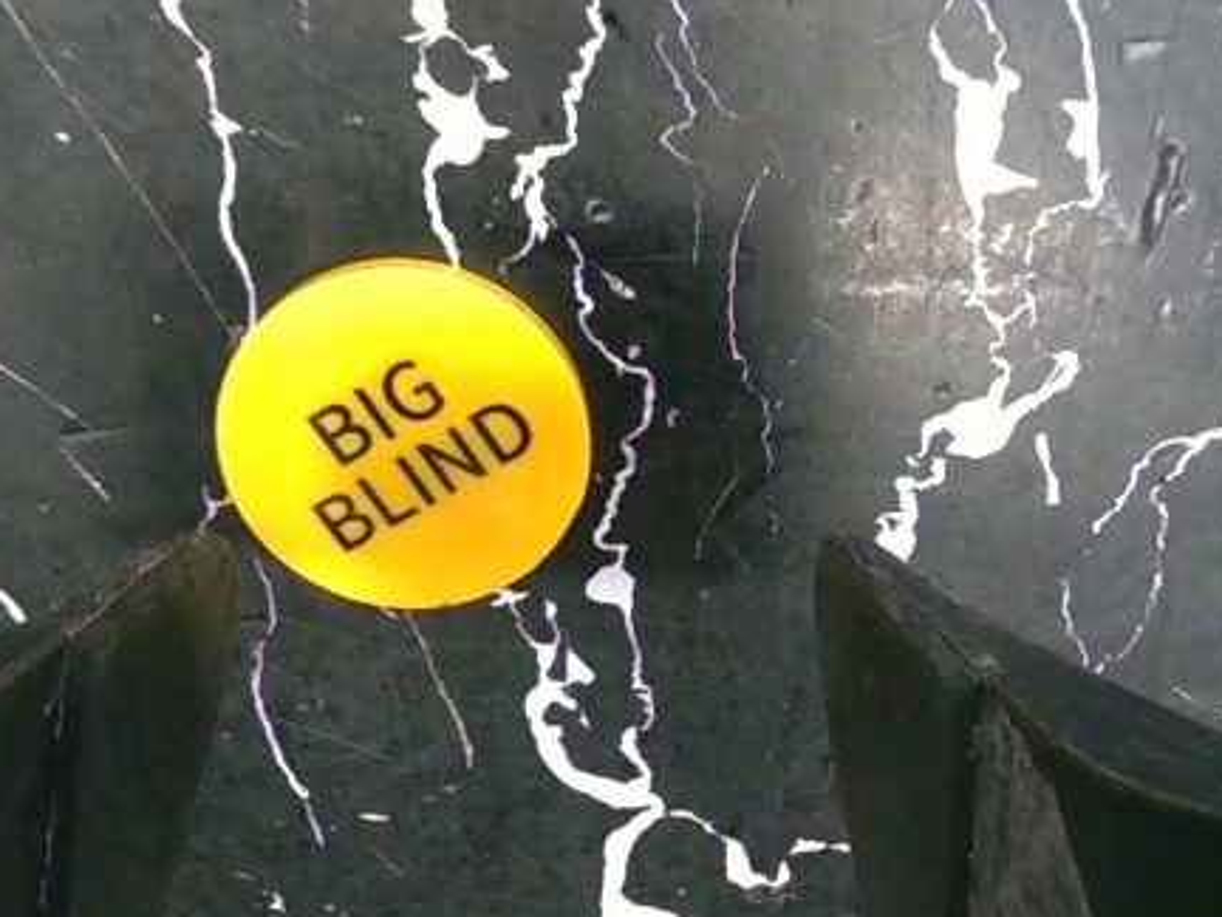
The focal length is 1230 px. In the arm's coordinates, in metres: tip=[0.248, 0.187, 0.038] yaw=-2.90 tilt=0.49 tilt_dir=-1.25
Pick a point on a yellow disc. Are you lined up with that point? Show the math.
Yellow disc: pixel (403, 431)
Going straight down, the gripper lands at: (527, 494)
Offset right in the picture ≈ -0.016 m
Offset up in the picture ≈ 0.009 m
Picture right, in the arm's axes = (cos(yaw), sin(yaw)) = (cos(-2.90), sin(-2.90)) = (-0.971, -0.239)
Picture up, in the arm's axes = (-sin(yaw), cos(yaw)) = (0.239, -0.971)
Move = offset right · picture right + offset up · picture up = -0.016 · (-0.971, -0.239) + 0.009 · (0.239, -0.971) = (0.018, -0.005) m
Target = tip + move = (0.248, 0.187) + (0.018, -0.005) = (0.266, 0.182) m
Length of the move = √(0.018² + (-0.005)²) = 0.019 m
Lined up (within 0.02 m)? 0.019 < 0.02, so yes
